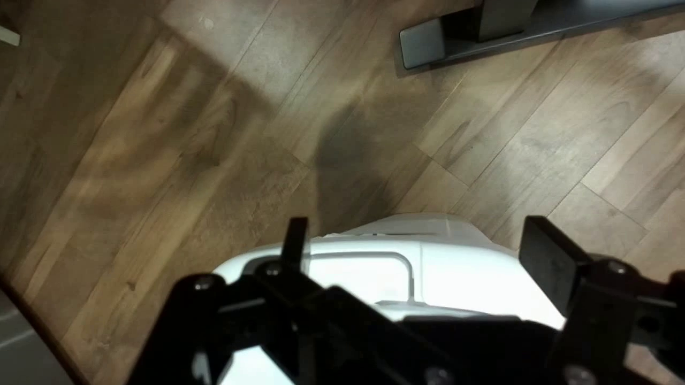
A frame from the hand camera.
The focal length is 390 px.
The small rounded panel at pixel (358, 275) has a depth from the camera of 288 mm.
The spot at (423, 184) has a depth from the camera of 847 mm.
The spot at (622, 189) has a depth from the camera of 745 mm.
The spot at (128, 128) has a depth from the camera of 1053 mm.
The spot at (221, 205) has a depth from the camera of 985 mm.
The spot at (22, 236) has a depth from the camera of 1176 mm.
